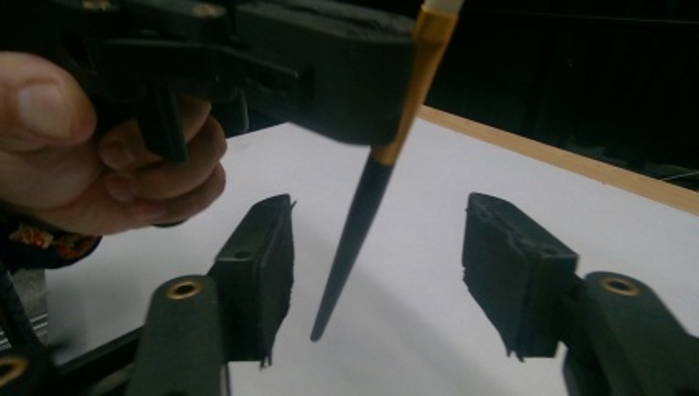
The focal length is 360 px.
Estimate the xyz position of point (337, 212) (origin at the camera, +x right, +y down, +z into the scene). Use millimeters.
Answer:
(-12, 14, 360)

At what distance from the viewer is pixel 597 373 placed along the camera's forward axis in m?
0.081

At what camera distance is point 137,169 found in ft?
0.426

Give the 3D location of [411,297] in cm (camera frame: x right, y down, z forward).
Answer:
(4.6, 7.4, 26.4)

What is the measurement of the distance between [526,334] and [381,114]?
0.077m

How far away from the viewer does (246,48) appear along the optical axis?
0.065 meters

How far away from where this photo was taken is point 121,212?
0.150m

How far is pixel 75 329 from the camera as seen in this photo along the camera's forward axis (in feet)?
0.824

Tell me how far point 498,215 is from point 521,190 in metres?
0.304

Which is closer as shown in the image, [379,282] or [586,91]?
[379,282]

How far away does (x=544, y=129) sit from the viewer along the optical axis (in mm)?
1528

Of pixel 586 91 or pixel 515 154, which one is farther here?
pixel 586 91

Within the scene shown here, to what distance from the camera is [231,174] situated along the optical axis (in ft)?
1.428

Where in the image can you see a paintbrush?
(363,205)

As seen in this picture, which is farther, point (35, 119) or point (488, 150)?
point (488, 150)

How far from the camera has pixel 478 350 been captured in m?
0.225

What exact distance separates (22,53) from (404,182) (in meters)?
0.355

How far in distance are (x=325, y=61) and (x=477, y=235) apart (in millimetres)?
85
